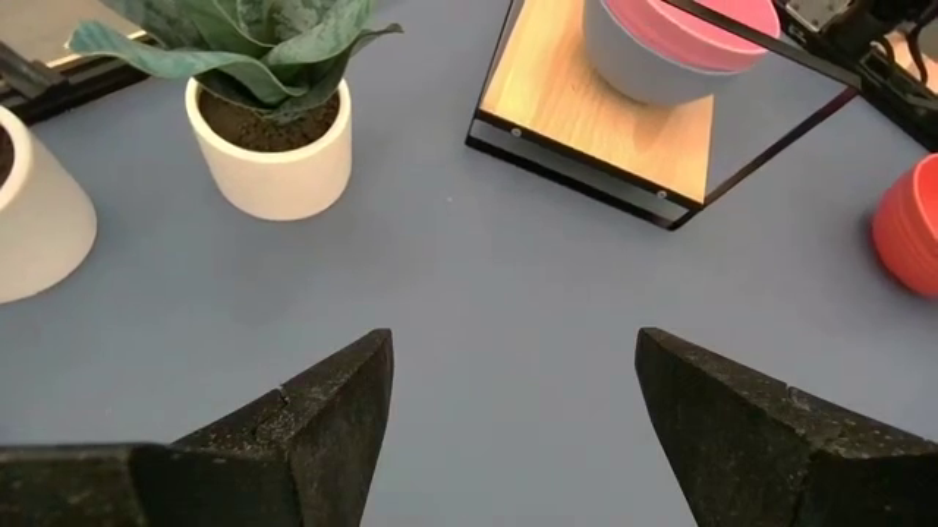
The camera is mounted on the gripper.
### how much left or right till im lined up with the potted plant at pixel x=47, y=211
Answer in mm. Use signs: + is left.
238

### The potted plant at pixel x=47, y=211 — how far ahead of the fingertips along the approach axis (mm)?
149

